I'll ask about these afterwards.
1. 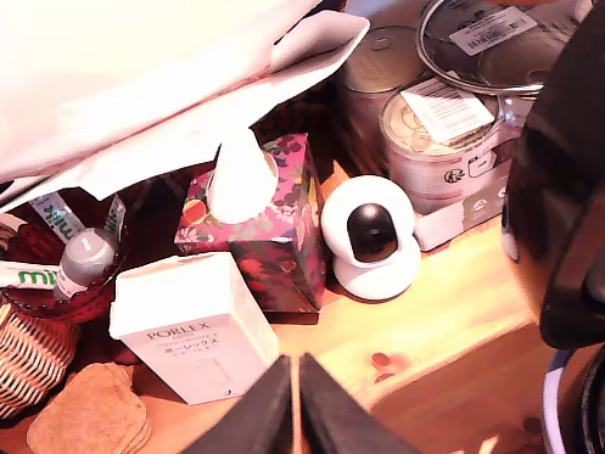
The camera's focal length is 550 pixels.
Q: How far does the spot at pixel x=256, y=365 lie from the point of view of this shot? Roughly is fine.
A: It's roughly 355 millimetres from the lens.
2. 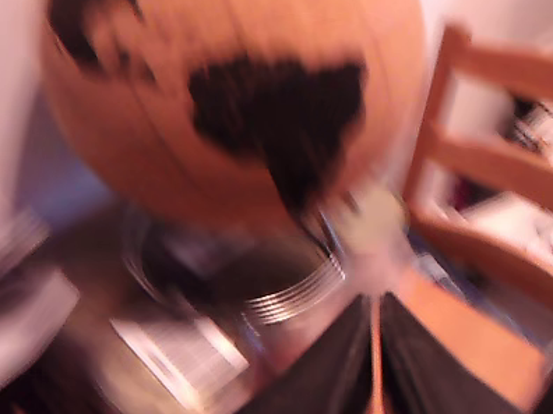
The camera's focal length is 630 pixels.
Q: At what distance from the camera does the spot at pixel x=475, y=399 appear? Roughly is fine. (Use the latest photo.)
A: It's 87 millimetres away.
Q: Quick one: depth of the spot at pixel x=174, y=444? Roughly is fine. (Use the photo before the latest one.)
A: Maybe 380 millimetres.
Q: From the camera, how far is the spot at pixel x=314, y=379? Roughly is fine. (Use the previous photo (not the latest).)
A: Looks like 115 millimetres.
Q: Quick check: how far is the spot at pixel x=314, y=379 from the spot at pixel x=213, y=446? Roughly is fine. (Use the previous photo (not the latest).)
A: Best guess: 32 millimetres.
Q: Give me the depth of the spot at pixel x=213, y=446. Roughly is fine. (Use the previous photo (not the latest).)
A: Maybe 87 millimetres.
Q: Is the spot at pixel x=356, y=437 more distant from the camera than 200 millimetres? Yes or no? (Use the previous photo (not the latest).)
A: no
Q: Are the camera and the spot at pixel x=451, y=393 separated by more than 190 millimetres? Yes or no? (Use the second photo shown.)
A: no
